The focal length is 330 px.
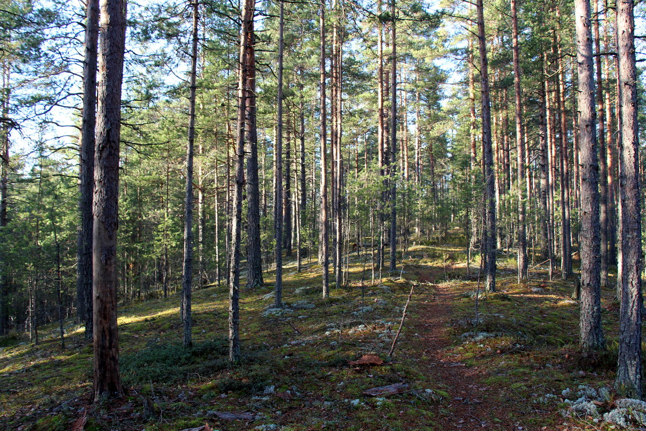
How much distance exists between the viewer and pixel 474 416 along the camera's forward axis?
5012mm

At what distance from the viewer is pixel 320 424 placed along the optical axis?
14.7 ft

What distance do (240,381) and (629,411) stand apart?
18.8 feet

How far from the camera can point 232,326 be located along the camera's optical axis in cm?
649

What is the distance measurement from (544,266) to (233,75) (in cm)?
2292

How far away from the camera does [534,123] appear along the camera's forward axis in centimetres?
2175

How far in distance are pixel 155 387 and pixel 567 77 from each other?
101ft

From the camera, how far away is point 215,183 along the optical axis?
22719 mm

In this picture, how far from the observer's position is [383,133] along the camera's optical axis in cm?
1830

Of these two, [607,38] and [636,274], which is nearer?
[636,274]

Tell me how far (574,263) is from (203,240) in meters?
26.6

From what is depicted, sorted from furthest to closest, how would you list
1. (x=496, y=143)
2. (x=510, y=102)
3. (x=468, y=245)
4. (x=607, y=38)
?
(x=496, y=143), (x=510, y=102), (x=607, y=38), (x=468, y=245)

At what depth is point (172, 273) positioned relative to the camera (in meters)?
31.0

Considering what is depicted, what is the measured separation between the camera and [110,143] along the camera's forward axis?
204 inches

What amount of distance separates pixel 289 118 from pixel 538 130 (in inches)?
748

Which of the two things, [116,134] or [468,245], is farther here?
[468,245]

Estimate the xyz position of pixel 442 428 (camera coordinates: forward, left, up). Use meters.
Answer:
(4.66, -1.68, -2.99)

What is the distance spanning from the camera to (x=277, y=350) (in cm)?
809

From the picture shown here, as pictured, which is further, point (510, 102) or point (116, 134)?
point (510, 102)

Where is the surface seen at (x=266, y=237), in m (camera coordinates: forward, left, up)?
(23.97, 4.11, -1.58)

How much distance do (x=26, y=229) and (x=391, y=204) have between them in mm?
19616

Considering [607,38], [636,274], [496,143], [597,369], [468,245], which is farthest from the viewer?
[496,143]

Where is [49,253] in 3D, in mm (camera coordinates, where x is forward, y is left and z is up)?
(14664, 12110, -1679)
